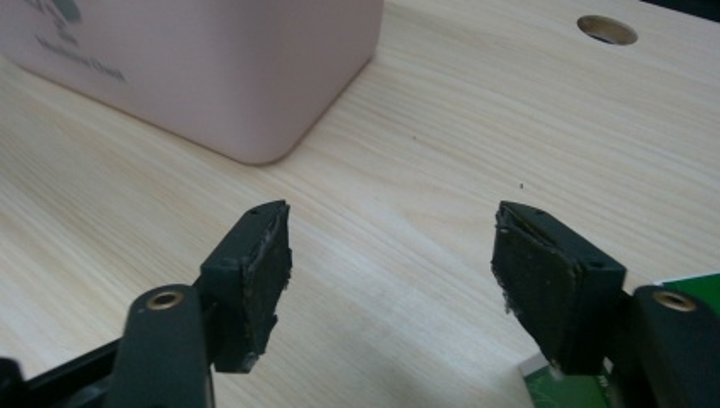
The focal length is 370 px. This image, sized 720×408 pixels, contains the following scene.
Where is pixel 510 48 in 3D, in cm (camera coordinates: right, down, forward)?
(11.7, -12.0, 28.5)

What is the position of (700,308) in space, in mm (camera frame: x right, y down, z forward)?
(58, 18, 62)

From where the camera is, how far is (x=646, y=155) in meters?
0.22

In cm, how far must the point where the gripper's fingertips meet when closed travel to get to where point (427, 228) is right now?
6.9

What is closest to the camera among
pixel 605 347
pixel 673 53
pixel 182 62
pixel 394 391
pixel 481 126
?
pixel 605 347

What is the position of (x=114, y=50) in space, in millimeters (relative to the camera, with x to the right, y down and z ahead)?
(-113, -71, 169)

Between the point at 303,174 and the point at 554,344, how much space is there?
0.14m

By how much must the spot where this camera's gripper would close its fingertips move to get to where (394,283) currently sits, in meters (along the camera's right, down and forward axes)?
(0.006, 0.028, 0.047)

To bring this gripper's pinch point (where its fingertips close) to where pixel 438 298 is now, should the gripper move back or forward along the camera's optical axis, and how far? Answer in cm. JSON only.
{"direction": "forward", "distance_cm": 4.4}

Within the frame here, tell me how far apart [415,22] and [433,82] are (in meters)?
0.08

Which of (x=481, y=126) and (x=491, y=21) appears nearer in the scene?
(x=481, y=126)

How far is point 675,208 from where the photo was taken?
7.80 inches

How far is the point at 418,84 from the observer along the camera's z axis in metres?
0.25

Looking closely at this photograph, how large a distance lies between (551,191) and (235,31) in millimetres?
172

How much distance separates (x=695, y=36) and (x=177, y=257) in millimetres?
440

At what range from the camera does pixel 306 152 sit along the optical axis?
0.659 ft

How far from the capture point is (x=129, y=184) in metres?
0.18

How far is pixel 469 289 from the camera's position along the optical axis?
16.0cm

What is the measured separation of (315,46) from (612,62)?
0.24m

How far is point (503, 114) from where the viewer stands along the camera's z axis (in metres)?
0.23

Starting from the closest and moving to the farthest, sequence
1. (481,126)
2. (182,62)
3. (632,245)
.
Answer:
(182,62) → (632,245) → (481,126)

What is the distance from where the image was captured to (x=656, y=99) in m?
0.26

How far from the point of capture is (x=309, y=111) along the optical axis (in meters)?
0.20

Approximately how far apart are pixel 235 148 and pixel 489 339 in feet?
0.48

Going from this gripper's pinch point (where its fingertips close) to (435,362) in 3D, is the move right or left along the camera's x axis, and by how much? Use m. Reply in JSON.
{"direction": "right", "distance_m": 0.020}

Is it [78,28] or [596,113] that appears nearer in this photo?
[78,28]

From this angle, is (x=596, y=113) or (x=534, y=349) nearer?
(x=534, y=349)
